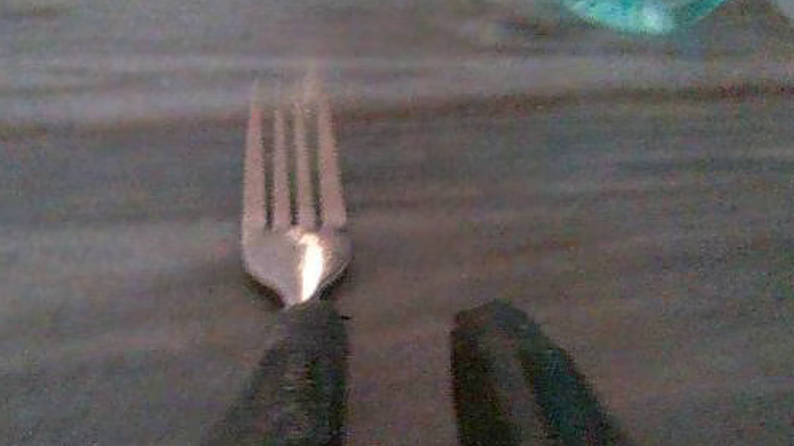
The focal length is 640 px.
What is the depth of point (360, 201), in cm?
14.4
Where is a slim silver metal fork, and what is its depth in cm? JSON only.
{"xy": [295, 243], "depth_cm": 13.2}
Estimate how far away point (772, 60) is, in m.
0.20
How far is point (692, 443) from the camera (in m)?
0.11
